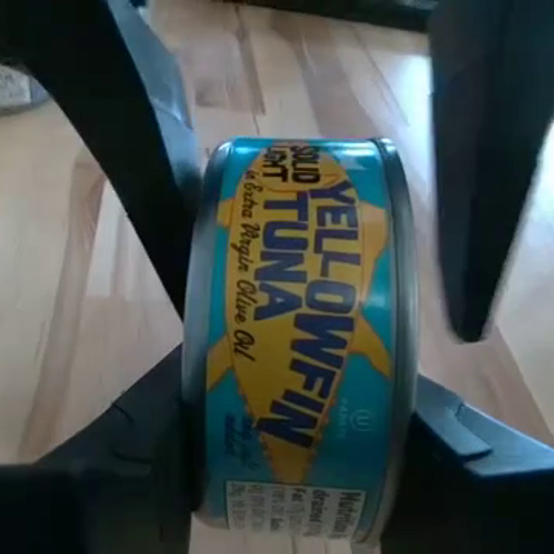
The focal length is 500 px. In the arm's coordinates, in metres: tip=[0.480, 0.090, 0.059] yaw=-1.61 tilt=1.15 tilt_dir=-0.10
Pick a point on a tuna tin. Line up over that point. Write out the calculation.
Tuna tin: at (299, 333)
Going straight down, the gripper lands at: (282, 364)
Gap right in the image ≈ -0.006 m, ignoring height (the point only appears right of the landing spot because of the viewpoint)
Gap up in the image ≈ -0.018 m, ignoring height (the point only appears above the landing spot because of the viewpoint)
Image right, in the arm's axes = (cos(yaw), sin(yaw)) = (cos(-1.61), sin(-1.61)) = (-0.039, -0.999)
Image up, in the arm's axes = (-sin(yaw), cos(yaw)) = (0.999, -0.039)
Move = gap right × image right + gap up × image up = -0.006 × (-0.039, -0.999) + (-0.018) × (0.999, -0.039) = (-0.018, 0.007) m
New position = tip + move = (0.480, 0.090) + (-0.018, 0.007) = (0.462, 0.097) m
Distance to move = √((-0.018)² + 0.007²) = 0.019 m
Lined up before moving (within 0.02 m)? 0.019 < 0.02, so yes
